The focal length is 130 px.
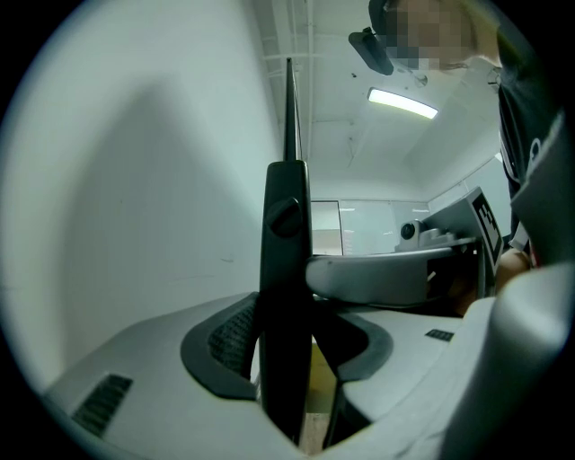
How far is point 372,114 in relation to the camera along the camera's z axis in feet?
4.701

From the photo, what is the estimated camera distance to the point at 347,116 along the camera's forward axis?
162.4 cm

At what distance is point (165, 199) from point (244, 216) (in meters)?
0.458

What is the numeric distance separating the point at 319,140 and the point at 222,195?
7.658 feet

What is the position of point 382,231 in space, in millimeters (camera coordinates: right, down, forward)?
(1653, 44, 2111)

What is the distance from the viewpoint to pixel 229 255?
20.75 inches

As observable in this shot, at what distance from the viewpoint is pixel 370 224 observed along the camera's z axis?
84.97 inches

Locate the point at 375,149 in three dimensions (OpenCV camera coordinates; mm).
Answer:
(1736, -1574, 2188)

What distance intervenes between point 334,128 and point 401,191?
5.805 feet

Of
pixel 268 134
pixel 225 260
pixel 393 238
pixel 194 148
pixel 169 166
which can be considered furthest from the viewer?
pixel 393 238

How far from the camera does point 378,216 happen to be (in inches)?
85.29

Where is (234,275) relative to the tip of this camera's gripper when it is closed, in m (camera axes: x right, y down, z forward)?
(-0.242, 0.151, 0.445)

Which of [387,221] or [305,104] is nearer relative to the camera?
[305,104]

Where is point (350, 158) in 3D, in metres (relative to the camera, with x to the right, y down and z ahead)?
(1.262, -1.424, 2.422)

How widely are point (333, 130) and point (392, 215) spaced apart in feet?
5.983

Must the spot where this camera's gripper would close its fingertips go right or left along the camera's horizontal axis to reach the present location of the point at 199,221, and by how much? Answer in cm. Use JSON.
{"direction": "left", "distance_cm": 27.5}

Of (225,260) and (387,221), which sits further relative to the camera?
(387,221)

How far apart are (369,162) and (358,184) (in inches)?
25.73

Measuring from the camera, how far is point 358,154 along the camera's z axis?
2402mm

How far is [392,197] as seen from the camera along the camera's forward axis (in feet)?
7.205

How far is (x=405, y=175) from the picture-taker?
7.386 feet

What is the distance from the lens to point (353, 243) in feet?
6.976

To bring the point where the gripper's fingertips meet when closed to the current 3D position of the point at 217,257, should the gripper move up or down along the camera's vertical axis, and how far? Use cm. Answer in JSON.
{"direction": "down", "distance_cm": 4.8}

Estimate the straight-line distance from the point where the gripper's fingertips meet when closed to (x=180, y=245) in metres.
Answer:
0.332

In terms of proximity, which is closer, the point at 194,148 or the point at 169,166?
the point at 169,166

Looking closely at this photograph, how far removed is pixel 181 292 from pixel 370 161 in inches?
129.49

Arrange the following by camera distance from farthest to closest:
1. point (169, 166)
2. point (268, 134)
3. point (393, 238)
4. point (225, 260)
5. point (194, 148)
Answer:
point (393, 238)
point (268, 134)
point (225, 260)
point (194, 148)
point (169, 166)
